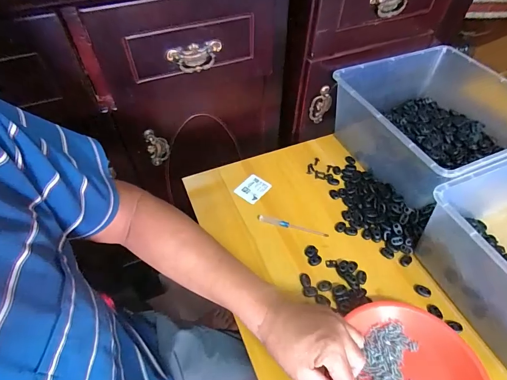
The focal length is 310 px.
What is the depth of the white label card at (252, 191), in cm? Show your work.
Edges: (242, 199), (263, 179)
Actual size ≈ 5.5 cm
Size in pixels = sqrt((263 - 242)^2 + (199 - 179)^2) = 29 px
Depth = focal length * actual size / size in pixels = 310 * 5.5 / 29 = 58.8 cm
